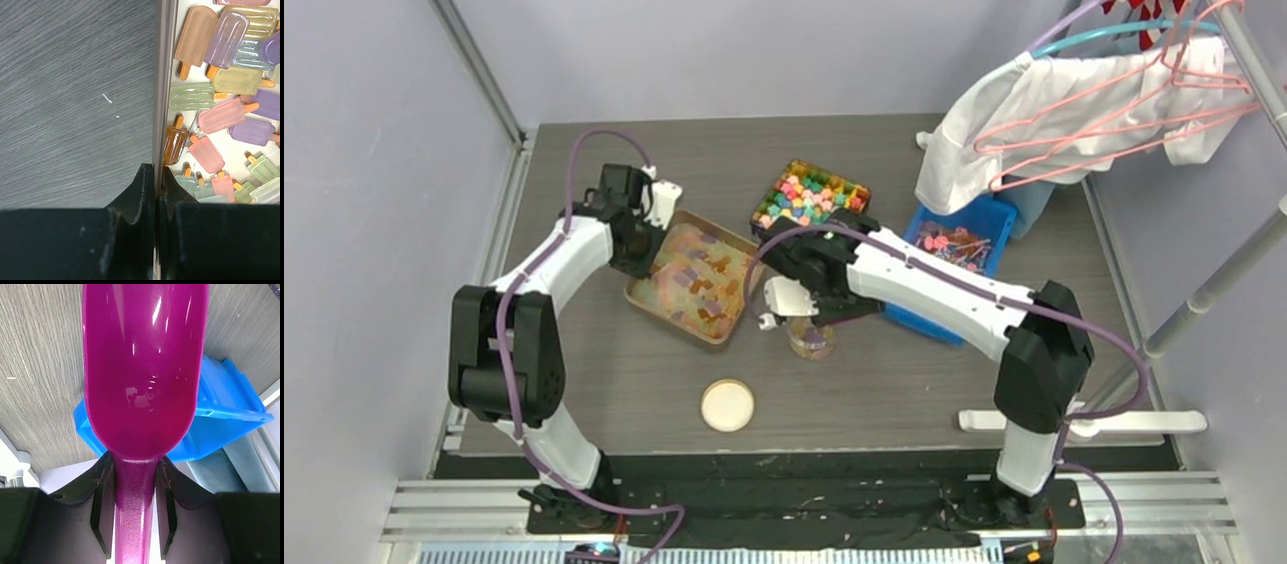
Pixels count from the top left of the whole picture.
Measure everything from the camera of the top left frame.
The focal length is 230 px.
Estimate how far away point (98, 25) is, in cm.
17.2
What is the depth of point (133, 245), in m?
0.050
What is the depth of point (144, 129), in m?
0.204
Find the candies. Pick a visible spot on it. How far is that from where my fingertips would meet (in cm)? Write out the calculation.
Where the fingertips would meet: at (156, 169), depth: about 14.9 cm
Candies: at (248, 87), depth: about 15.2 cm
Forward = object depth - fingertip depth = 15.2 - 14.9 = 0.3 cm
Right of the fingertips: about 6.2 cm
Down from the fingertips: about -5.4 cm
Straight-line distance = sqrt(forward^2 + right^2 + down^2) = sqrt(0.3^2 + 6.2^2 + (-5.4)^2) = 8.2 cm
